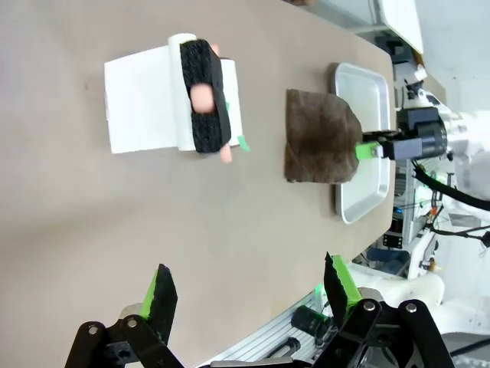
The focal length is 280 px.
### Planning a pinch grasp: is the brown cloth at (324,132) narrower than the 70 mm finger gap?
no

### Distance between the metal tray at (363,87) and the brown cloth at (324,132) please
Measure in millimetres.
330 mm

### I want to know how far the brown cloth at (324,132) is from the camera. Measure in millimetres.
434 mm

